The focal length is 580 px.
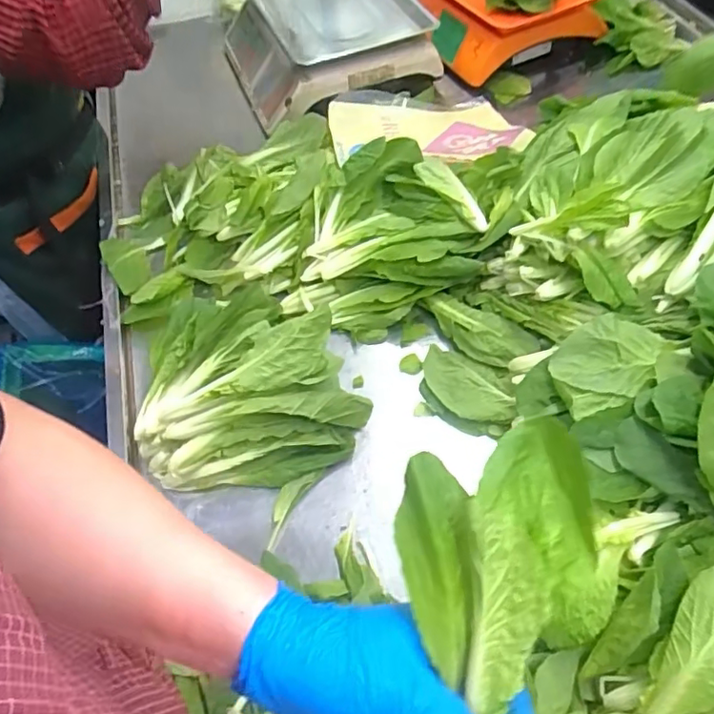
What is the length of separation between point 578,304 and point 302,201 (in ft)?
1.161

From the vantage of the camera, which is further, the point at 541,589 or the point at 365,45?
the point at 365,45

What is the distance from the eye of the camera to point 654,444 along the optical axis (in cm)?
47.8

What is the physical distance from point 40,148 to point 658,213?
79.7 centimetres

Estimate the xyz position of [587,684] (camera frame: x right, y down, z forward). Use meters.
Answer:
(0.176, 0.250, 0.441)

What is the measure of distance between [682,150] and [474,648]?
505 millimetres

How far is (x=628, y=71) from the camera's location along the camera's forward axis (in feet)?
3.196

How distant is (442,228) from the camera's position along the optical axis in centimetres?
67.7

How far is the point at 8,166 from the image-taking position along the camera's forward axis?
2.620 ft

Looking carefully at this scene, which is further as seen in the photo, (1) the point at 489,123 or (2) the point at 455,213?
(1) the point at 489,123

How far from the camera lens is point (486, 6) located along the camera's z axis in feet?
3.014

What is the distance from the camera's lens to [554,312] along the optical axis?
2.013 feet

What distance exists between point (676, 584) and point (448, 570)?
24.4cm

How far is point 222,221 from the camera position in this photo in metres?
0.768

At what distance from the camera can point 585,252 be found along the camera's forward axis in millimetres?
563

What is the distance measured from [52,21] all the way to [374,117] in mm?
463

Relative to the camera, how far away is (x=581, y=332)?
1.780 ft

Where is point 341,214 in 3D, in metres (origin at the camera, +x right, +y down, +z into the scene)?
(-0.018, -0.173, 0.704)

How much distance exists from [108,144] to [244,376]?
1.826ft

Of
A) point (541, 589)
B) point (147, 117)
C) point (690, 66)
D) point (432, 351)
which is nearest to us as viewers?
point (541, 589)

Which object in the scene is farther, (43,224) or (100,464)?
(43,224)

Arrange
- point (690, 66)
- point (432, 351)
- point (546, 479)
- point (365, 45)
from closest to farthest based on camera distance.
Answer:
1. point (546, 479)
2. point (432, 351)
3. point (690, 66)
4. point (365, 45)

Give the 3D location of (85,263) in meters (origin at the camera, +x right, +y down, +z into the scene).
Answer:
(-0.409, -0.141, 0.879)
